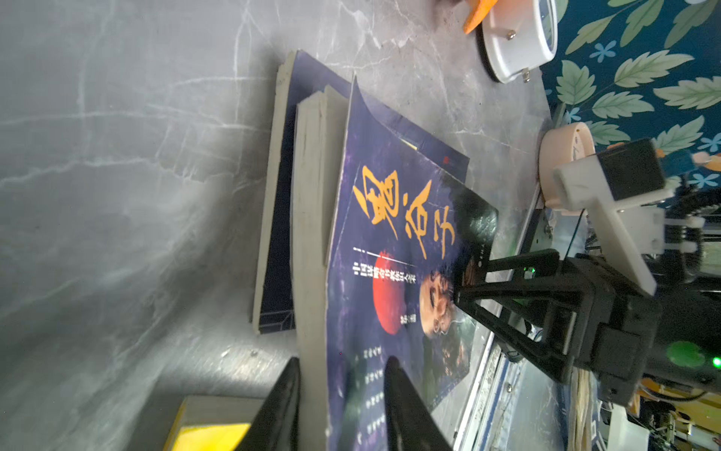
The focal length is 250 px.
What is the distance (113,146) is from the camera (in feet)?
0.31

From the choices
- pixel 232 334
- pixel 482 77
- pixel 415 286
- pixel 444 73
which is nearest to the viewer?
pixel 232 334

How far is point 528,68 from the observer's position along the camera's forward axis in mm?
262

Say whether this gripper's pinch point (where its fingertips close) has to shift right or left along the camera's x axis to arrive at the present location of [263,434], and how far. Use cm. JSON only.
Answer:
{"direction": "left", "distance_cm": 1.9}

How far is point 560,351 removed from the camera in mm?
159

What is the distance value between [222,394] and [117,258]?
0.244 ft

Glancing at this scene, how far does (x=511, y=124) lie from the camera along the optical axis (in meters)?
0.32

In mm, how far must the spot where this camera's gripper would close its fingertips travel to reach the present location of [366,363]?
11

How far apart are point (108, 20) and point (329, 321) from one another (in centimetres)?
13.1

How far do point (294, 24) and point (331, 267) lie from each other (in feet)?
0.42

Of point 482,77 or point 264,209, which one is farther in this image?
point 482,77

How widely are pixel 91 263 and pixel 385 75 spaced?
18.9 cm

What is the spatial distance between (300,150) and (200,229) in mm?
57

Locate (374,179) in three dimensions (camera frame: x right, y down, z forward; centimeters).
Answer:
(1.3, -2.1, 11.4)

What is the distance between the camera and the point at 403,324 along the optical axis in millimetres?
137

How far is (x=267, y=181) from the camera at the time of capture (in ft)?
0.43

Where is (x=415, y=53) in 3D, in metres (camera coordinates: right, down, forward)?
(0.056, -0.130, 0.199)

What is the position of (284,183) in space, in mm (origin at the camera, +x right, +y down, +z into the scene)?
(-30, -20, 125)

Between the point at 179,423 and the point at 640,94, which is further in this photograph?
the point at 640,94

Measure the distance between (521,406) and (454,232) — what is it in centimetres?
32.8

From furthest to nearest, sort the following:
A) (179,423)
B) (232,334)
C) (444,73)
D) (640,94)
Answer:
(640,94) > (444,73) > (232,334) > (179,423)

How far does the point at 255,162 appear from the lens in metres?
0.13

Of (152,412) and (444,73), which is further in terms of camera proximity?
(444,73)

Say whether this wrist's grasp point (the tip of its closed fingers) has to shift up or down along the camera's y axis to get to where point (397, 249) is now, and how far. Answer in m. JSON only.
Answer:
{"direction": "up", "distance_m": 0.040}

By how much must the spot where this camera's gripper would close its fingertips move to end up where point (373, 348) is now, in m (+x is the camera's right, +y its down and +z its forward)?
(0.012, -0.003, 0.012)

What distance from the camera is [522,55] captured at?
0.815ft

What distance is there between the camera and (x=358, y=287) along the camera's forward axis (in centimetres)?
10.1
